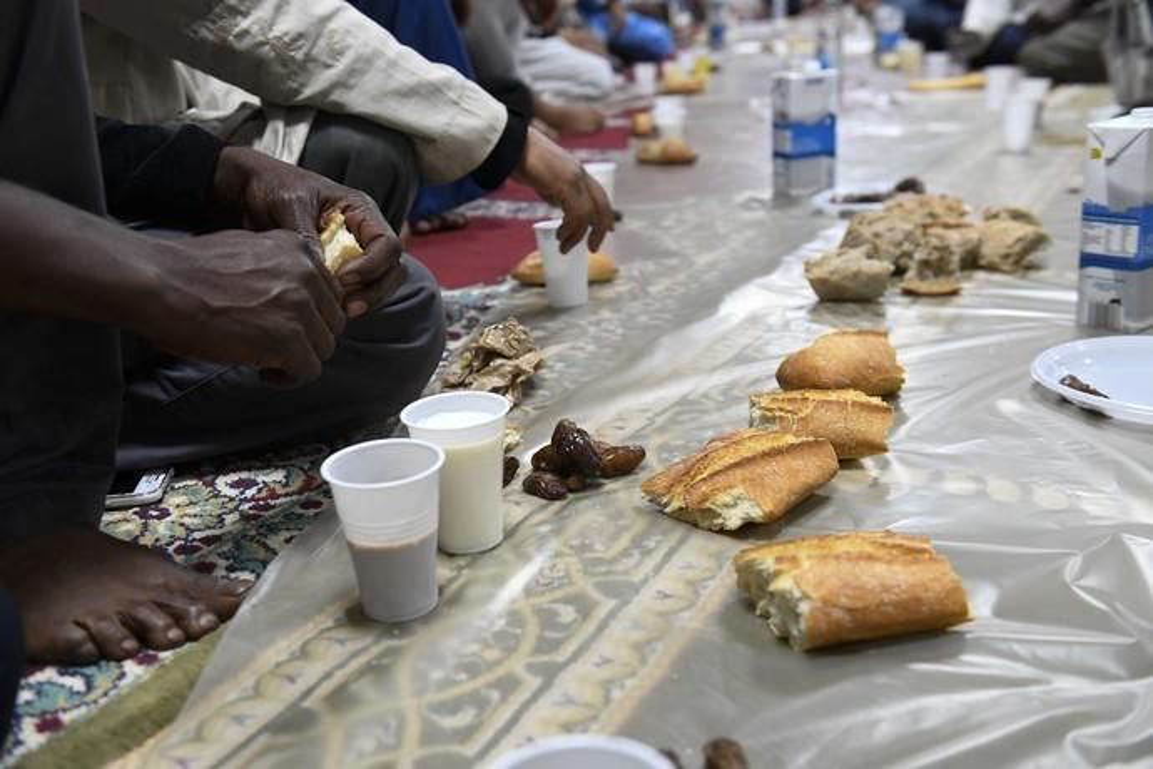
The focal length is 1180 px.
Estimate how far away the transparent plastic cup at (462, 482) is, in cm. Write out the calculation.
Edge pixels: (458, 390), (451, 554)
True size ~ 14.2 cm
Size in the image = sqrt((458 - 451)**2 + (554 - 390)**2) = 164 px
Depth = focal length * true size / size in the image = 1180 * 14.2 / 164 = 102.2 cm
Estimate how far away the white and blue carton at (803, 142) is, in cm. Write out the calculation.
Edge pixels: (803, 71), (803, 197)
True size ~ 27.1 cm
Size in the image = 197 - 71 = 126 px
Depth = focal length * true size / size in the image = 1180 * 27.1 / 126 = 253.8 cm
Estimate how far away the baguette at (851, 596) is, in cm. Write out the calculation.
Edge pixels: (746, 604), (957, 571)
True size ~ 15.8 cm
Size in the image = sqrt((957 - 746)**2 + (604 - 571)**2) = 214 px
Depth = focal length * true size / size in the image = 1180 * 15.8 / 214 = 87.1 cm
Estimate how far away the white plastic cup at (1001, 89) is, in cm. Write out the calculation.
Edge pixels: (998, 66), (998, 110)
True size ~ 13.9 cm
Size in the image = 110 - 66 = 44 px
Depth = focal length * true size / size in the image = 1180 * 13.9 / 44 = 372.8 cm
